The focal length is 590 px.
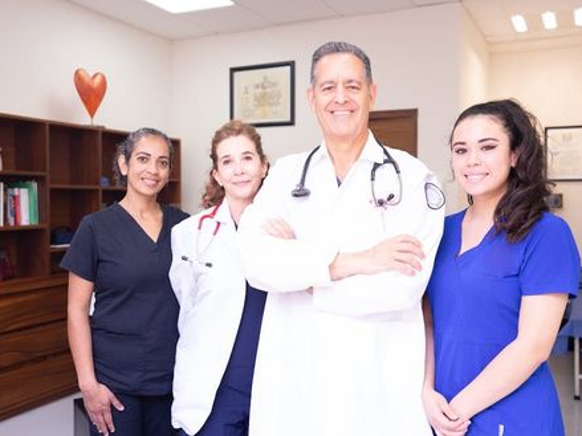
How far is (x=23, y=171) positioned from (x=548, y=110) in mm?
5121

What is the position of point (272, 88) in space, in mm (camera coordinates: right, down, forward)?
(-172, -1206, 5440)

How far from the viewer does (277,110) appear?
5.44 m

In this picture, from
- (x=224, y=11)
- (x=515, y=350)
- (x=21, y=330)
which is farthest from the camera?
(x=224, y=11)

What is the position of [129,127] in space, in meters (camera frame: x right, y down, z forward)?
(-1.46, -0.81, 5.29)

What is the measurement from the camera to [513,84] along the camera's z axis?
6345 millimetres

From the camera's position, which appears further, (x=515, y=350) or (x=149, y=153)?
(x=149, y=153)

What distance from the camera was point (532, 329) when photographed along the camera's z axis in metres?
1.25

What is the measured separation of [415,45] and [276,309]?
3967mm

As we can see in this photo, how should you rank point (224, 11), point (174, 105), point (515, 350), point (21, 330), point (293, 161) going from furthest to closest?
point (174, 105), point (224, 11), point (21, 330), point (293, 161), point (515, 350)

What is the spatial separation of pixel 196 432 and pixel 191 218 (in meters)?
0.63

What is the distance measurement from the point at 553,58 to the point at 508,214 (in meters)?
5.59

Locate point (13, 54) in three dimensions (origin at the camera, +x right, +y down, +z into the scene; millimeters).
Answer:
(-1969, -1159, 4189)

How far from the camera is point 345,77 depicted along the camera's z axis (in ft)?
4.65

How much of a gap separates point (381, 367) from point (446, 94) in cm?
384

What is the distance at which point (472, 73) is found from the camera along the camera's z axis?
5.39 metres

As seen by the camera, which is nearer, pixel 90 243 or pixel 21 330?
pixel 90 243

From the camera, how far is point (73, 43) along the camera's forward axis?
4690 millimetres

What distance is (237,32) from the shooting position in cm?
557

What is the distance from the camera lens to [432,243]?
1344 mm

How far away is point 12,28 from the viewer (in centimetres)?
418

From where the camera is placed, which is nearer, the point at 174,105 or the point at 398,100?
the point at 398,100

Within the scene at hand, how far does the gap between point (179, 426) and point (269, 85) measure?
4.21m
